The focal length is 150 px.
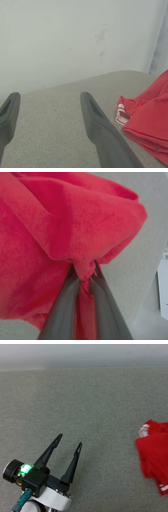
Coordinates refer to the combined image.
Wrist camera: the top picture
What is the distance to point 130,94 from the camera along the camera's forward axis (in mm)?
456

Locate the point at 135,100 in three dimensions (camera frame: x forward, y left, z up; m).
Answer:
(0.340, -0.104, -0.034)

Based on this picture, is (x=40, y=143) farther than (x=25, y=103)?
No

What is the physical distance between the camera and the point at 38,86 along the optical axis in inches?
26.15

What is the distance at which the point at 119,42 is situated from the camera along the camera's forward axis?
0.900 meters

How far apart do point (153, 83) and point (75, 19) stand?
0.445 meters

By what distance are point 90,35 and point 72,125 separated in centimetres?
54.4

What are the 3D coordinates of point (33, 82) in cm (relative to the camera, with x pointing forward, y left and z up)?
(64.5, 21.7, 0.6)

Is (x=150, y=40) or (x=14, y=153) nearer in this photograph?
(x=14, y=153)

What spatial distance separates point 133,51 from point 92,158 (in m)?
0.883

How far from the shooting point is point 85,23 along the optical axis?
704mm

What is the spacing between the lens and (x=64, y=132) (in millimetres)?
287

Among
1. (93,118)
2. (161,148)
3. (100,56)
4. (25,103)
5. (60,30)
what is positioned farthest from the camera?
(100,56)

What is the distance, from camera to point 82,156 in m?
0.244

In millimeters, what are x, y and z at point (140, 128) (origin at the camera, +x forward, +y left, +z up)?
(278, -95, -76)

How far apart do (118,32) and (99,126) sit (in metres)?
0.861

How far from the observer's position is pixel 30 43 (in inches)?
22.54

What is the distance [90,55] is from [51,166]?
0.640 metres

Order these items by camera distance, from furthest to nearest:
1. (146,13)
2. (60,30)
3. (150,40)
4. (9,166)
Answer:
1. (150,40)
2. (146,13)
3. (60,30)
4. (9,166)

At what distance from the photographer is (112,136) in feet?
0.237

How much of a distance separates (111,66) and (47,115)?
0.668 meters

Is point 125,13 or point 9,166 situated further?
point 125,13

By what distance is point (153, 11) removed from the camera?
3.247 ft
